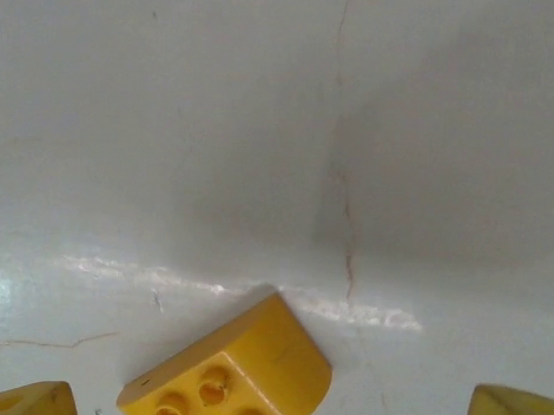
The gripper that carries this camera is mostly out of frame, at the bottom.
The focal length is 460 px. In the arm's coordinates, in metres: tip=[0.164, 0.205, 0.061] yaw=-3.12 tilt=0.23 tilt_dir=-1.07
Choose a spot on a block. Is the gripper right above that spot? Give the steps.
Block: at (228, 397)
Spot straight below the gripper: (287, 321)
Error right in the picture ≈ -0.014 m
Error up in the picture ≈ -0.017 m
Picture right, in the arm's axes = (cos(yaw), sin(yaw)) = (cos(-3.12), sin(-3.12)) = (-1.000, -0.022)
Picture up, in the arm's axes = (-sin(yaw), cos(yaw)) = (0.022, -1.000)
Move = error right × picture right + error up × picture up = -0.014 × (-1.000, -0.022) + (-0.017) × (0.022, -1.000) = (0.014, 0.017) m
Target = tip + move = (0.164, 0.205) + (0.014, 0.017) = (0.178, 0.222) m
Distance to move = √(0.014² + 0.017²) = 0.022 m
Lined up (within 0.02 m)? 0.022 ≥ 0.02, so no
